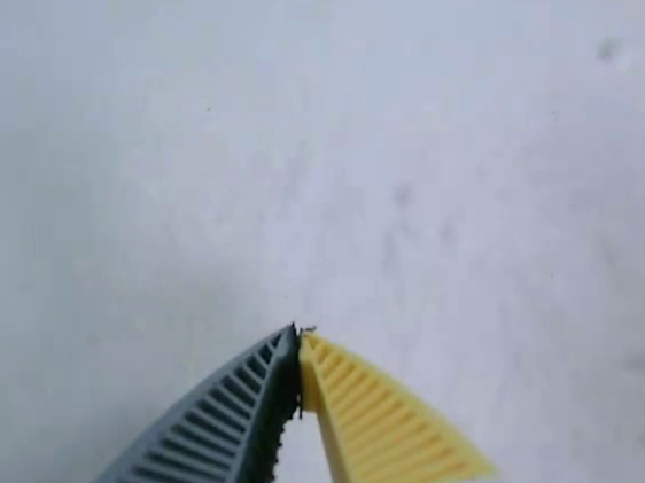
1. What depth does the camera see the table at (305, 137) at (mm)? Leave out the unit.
214
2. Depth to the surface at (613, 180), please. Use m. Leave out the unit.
0.210
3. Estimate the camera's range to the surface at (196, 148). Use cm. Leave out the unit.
20.9
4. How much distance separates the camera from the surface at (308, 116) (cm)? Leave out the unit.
21.8
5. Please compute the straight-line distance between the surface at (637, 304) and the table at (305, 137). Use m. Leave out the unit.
0.141
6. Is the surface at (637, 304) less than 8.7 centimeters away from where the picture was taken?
no
